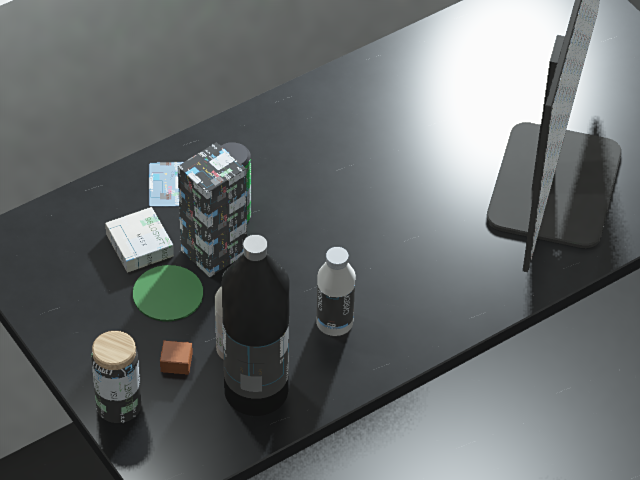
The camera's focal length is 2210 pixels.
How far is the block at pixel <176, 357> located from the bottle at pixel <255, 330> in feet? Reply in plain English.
Estimated: 0.7ft.
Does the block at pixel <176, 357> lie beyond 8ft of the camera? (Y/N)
Y
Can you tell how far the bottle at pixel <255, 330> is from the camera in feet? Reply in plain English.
Estimated at 9.4ft.
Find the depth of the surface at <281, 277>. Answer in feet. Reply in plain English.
It's roughly 9.3ft from the lens.
